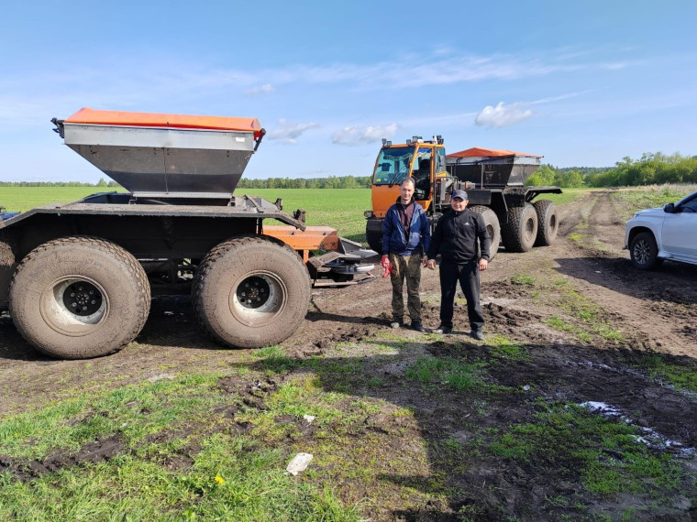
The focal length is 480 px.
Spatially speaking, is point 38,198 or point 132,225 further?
point 38,198

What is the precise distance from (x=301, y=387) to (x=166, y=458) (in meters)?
1.33

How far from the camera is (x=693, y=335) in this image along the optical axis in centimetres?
564

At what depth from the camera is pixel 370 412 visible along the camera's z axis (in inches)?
143

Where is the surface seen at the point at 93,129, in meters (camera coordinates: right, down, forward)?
(-2.50, -1.29, 4.70)

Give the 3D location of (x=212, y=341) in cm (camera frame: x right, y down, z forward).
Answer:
(-143, 84, 505)

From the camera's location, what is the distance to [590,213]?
23734mm

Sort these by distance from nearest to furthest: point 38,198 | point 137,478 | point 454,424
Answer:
point 137,478 → point 454,424 → point 38,198

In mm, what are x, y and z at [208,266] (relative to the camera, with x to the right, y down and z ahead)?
(-1401, 60, 4805)

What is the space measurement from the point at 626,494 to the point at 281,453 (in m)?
2.03

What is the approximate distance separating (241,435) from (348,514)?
1.07 meters

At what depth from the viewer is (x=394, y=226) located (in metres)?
5.76

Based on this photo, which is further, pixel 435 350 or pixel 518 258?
pixel 518 258

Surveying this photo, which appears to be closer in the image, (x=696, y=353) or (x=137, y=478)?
(x=137, y=478)

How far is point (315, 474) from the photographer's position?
2824 millimetres

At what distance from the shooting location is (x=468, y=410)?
370 centimetres

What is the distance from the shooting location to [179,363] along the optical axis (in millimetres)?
4621

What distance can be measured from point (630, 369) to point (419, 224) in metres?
2.64

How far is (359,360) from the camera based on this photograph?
476cm

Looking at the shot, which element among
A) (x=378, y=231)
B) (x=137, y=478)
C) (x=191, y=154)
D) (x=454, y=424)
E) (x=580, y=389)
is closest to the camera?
(x=137, y=478)

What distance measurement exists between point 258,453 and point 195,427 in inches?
23.8

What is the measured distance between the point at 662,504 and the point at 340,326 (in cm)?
383

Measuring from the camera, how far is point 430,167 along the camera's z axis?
10.1 m
